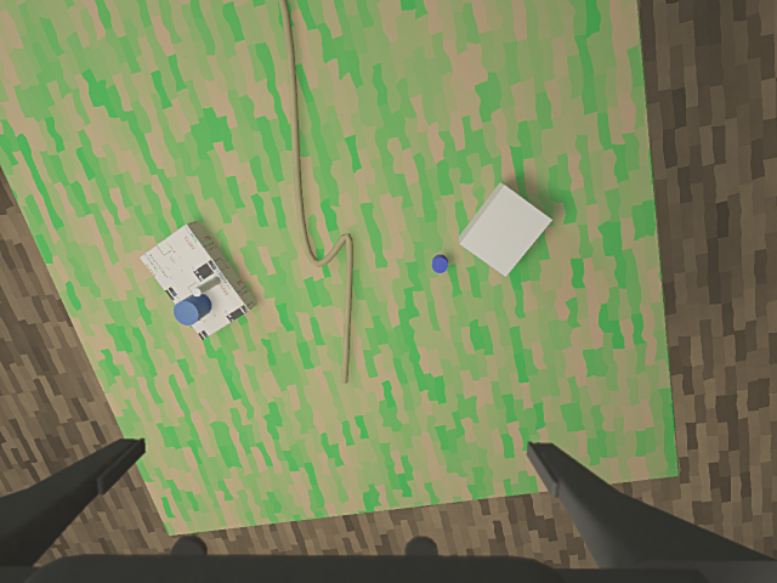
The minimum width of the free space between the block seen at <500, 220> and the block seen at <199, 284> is 8.3in.
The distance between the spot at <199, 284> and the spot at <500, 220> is 11.3in.
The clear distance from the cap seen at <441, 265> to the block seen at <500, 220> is 0.8in.
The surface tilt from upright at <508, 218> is 90°.
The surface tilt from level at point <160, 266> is 0°.
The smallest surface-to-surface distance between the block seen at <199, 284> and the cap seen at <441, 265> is 7.1in.
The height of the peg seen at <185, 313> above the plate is 1.0in.
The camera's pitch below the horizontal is 72°.
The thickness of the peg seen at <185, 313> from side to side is 1.0in.
